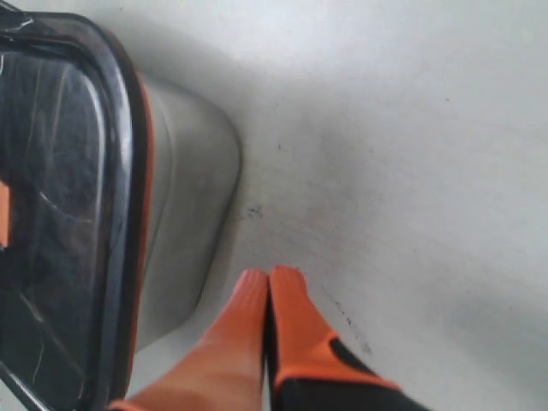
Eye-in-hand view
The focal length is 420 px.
Please estimate how far the spot at pixel (447, 150) lies from the spot at pixel (261, 26).
[a] 9.7 centimeters
[b] 5.2 centimeters
Answer: [a]
In terms of distance from the camera, does the spot at pixel (261, 26) exceed the spot at pixel (519, 247)?
[a] No
[b] Yes
Answer: [b]
Using depth, how far is the spot at pixel (272, 155) from the spot at pixel (148, 31)?
[a] 5.5 centimeters
[b] 11.0 centimeters
Answer: [b]
Is the spot at pixel (148, 31) in excess of 50 centimeters from the lens?
[a] Yes
[b] No
Answer: [b]
